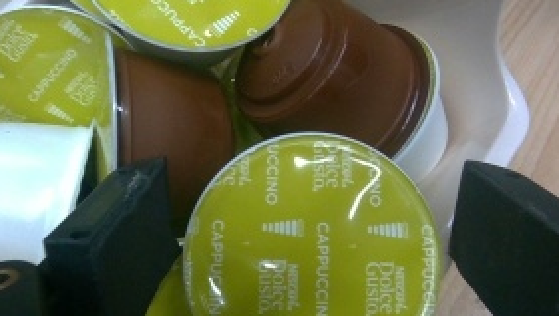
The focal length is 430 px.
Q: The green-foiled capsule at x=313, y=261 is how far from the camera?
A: 3.5 inches
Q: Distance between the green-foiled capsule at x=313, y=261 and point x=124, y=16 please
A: 2.7 inches
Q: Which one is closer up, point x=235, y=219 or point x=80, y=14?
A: Point x=235, y=219
